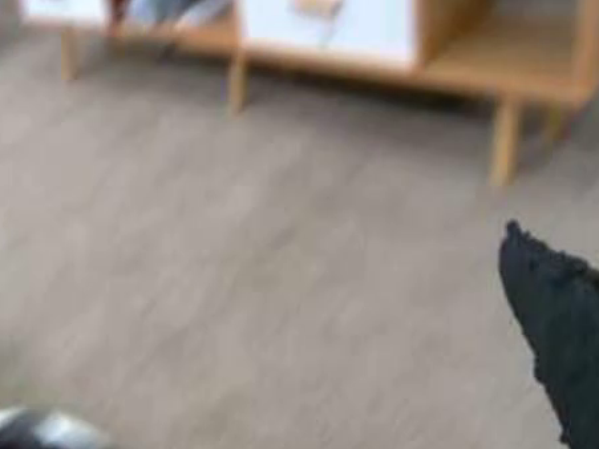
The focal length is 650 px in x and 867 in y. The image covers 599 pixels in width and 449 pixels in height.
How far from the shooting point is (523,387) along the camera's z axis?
0.89 metres

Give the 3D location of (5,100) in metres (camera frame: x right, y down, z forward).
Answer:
(-0.966, -0.312, 2.020)

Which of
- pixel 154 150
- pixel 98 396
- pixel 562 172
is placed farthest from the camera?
pixel 154 150

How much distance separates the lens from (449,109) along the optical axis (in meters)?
1.50

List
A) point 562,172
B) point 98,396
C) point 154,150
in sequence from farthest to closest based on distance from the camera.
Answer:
point 154,150
point 562,172
point 98,396

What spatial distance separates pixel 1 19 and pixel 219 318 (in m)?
2.35

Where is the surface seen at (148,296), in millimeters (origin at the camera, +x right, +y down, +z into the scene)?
(-272, 97, 1133)

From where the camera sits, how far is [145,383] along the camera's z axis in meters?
0.96

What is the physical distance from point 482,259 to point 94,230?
2.487 ft

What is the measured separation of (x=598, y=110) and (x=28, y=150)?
1362mm

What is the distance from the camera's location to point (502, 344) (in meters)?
0.95

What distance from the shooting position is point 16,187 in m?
1.53

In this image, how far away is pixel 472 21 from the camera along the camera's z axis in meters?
1.36

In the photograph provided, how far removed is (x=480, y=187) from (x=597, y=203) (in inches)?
7.28

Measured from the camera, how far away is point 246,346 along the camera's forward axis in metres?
1.00

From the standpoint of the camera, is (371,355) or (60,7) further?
(60,7)

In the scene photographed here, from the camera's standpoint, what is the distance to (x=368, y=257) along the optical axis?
114.2 cm

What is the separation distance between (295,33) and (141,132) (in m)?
0.49

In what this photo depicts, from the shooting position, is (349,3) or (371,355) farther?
(349,3)

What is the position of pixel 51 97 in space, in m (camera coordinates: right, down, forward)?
(-0.790, -0.307, 1.976)

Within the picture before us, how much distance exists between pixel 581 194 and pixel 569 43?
205mm

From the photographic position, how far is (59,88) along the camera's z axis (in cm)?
203.0

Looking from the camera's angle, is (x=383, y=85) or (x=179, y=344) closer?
(x=179, y=344)
